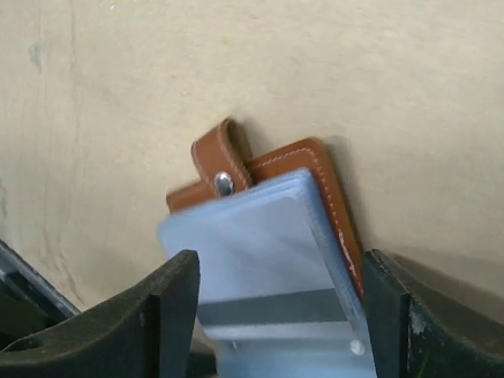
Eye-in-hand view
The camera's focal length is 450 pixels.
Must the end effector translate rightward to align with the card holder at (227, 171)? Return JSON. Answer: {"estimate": false}
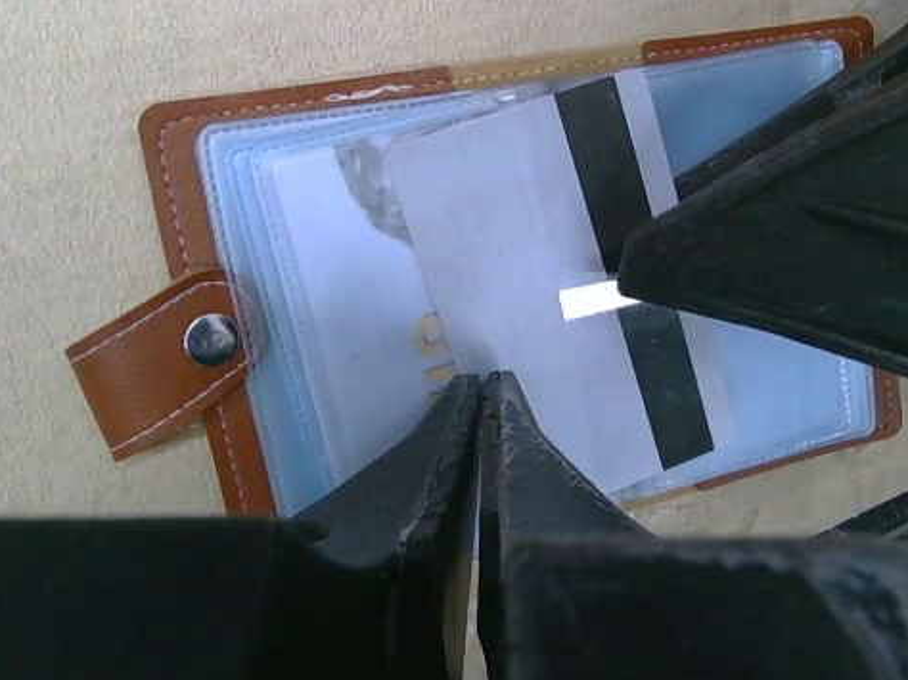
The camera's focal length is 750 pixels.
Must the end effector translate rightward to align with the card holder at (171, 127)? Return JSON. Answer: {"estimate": false}
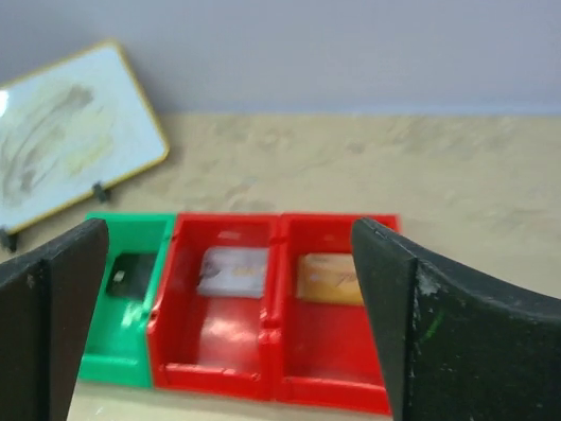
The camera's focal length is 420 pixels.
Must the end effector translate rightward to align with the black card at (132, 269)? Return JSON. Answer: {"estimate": false}
